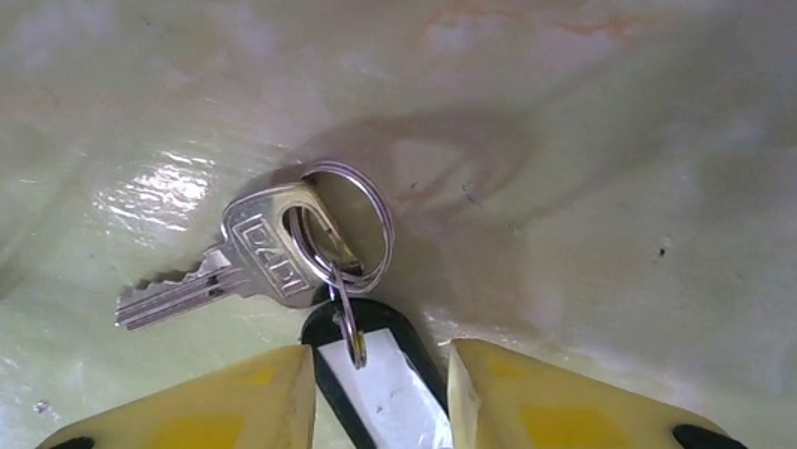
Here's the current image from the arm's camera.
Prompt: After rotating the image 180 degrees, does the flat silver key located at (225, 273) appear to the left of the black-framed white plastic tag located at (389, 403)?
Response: no

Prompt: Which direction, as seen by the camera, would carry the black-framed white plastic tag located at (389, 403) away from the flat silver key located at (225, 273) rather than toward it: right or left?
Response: right

